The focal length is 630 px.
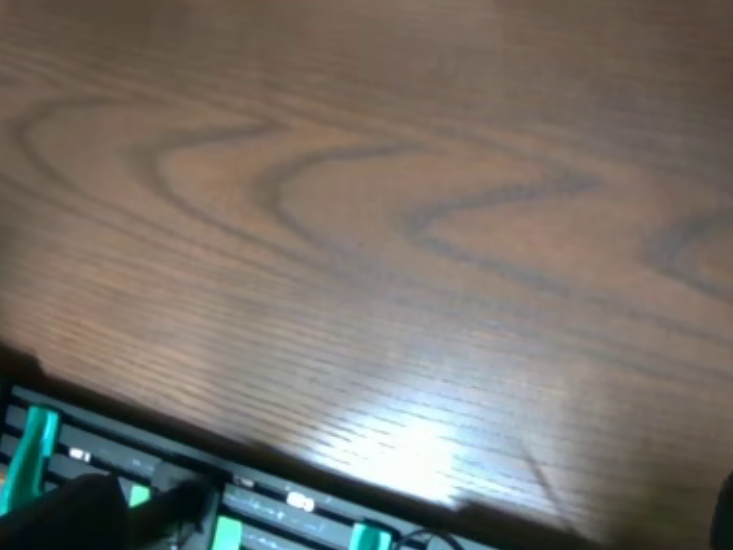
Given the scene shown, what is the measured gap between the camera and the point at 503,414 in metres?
0.345

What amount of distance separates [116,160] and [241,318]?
5.67 inches

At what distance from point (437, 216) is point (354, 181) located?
56 millimetres

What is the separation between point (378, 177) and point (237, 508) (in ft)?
0.704

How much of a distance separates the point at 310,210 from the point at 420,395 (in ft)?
0.430

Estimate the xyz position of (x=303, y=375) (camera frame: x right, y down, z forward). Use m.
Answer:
(-0.038, 0.062, 0.386)

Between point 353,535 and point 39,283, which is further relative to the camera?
point 39,283

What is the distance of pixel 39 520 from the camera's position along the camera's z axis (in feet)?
0.258

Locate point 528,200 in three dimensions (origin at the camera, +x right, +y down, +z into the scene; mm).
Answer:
(91, -42, 347)

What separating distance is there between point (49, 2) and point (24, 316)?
0.225 meters

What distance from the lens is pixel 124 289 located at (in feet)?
1.415

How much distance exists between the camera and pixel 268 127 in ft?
1.323

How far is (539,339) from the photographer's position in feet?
1.117

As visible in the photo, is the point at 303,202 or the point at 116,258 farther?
the point at 116,258

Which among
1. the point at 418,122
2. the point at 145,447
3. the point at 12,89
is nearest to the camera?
the point at 418,122

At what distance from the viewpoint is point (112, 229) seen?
17.20 inches

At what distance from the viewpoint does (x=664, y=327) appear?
0.320 meters

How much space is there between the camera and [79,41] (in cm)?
45.5

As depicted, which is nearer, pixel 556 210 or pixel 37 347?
pixel 556 210

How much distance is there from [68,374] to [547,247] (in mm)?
332

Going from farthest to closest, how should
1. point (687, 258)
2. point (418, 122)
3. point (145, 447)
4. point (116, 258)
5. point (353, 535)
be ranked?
point (116, 258)
point (145, 447)
point (418, 122)
point (353, 535)
point (687, 258)

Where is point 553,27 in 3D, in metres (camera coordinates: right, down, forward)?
(0.106, -0.140, 0.348)

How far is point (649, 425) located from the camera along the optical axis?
1.048ft
